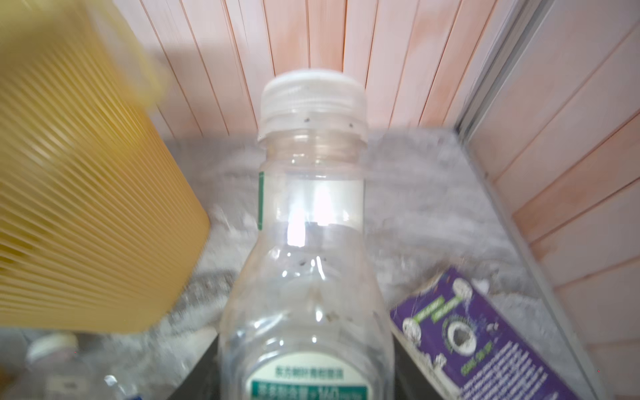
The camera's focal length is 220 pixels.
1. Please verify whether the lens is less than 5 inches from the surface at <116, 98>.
no
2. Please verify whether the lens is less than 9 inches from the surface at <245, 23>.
no
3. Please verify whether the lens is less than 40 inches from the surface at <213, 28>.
yes
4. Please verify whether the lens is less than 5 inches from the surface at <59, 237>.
no
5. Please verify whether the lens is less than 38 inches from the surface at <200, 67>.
yes
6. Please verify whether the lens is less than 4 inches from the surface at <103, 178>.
no
